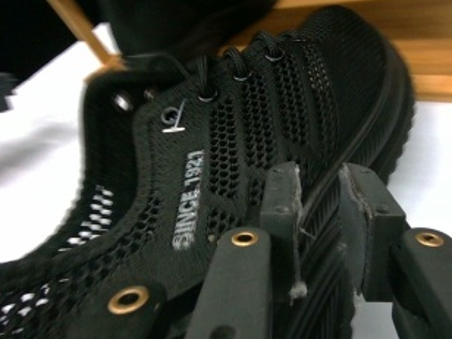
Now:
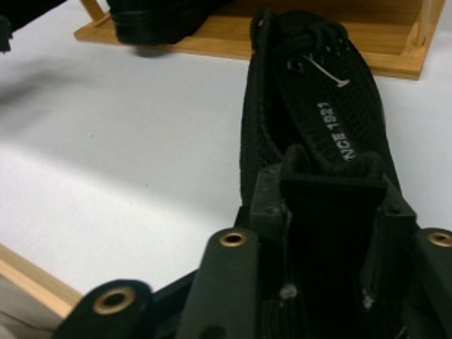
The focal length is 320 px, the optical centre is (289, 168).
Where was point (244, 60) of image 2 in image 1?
hidden
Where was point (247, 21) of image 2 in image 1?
hidden
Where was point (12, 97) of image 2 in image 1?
[20, 157]
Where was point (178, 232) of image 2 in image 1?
hidden
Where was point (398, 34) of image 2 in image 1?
[446, 49]
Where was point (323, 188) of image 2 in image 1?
moved
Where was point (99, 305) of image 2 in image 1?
on the gripper
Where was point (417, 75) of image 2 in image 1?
out of view
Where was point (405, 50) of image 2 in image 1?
out of view
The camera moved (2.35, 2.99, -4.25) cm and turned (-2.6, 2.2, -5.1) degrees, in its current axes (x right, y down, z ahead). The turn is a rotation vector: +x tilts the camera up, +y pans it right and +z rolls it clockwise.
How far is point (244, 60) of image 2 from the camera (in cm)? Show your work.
In image 1: hidden, so can't triangulate
Depth by eye ≈ 33.5 cm
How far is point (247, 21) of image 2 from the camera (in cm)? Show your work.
In image 1: hidden, so can't triangulate
Depth by eye ≈ 38.3 cm
